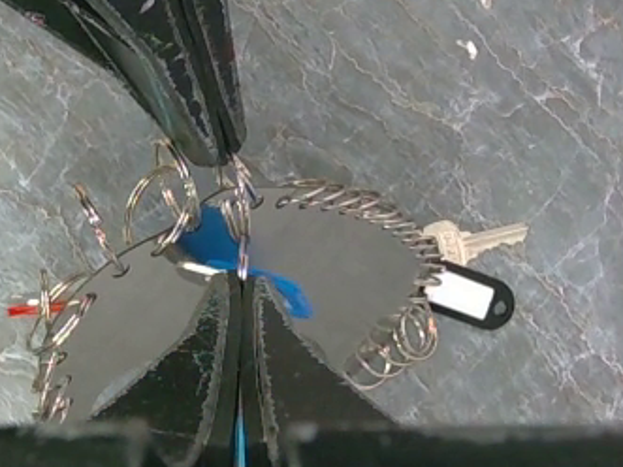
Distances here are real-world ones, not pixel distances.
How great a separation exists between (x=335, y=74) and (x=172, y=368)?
0.752ft

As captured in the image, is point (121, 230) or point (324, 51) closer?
point (121, 230)

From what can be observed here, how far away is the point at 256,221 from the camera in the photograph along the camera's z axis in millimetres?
176

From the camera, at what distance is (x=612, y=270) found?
34.2 centimetres

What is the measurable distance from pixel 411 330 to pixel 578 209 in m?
0.098

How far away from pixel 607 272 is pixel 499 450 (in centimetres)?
32.9

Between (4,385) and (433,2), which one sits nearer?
(4,385)

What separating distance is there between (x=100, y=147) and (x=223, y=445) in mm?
223

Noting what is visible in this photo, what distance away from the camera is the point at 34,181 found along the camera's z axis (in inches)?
10.64

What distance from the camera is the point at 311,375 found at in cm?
9.8

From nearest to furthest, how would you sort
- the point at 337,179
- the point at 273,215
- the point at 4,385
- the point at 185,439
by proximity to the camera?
the point at 185,439, the point at 273,215, the point at 4,385, the point at 337,179

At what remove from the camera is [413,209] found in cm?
31.5

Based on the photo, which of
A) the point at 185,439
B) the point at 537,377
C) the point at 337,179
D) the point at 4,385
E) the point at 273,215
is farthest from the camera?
the point at 537,377

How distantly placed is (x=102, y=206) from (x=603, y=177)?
0.732ft

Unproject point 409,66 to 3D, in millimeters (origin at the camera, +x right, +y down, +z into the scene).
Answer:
(42, -72, 320)

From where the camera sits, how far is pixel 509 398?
0.322 m

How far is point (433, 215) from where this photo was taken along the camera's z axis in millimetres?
318

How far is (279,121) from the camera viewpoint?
0.987 ft

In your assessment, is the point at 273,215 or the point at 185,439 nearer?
the point at 185,439

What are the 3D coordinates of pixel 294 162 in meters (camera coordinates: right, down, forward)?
(-0.007, -0.029, 0.302)

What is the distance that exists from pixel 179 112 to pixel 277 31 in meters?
0.175

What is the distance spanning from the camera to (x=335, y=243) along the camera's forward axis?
191 millimetres

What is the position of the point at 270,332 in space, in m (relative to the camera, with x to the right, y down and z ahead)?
(-0.007, 0.015, 0.114)
